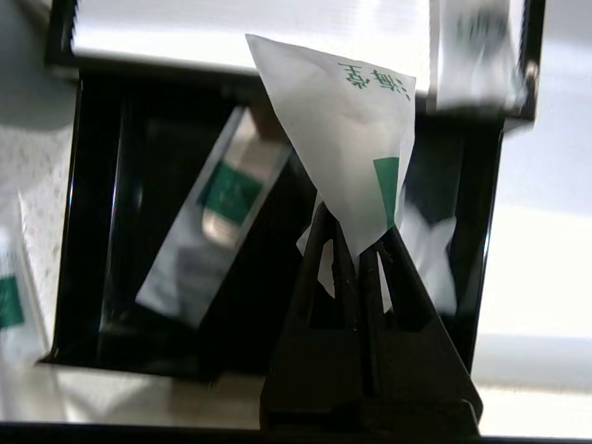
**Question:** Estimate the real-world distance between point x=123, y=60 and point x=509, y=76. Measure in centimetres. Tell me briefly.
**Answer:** About 17.3 cm.

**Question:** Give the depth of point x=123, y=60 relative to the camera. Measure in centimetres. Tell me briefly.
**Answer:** Looks like 18.0 cm.

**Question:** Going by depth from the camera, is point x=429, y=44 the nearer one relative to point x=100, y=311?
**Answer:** Yes.

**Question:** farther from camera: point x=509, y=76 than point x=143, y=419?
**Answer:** No.

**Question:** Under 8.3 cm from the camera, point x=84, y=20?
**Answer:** No.

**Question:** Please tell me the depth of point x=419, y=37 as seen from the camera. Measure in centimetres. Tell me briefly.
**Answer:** About 18.5 cm.

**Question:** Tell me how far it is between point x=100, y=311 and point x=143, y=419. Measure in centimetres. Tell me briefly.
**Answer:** I'd say 7.0 cm.

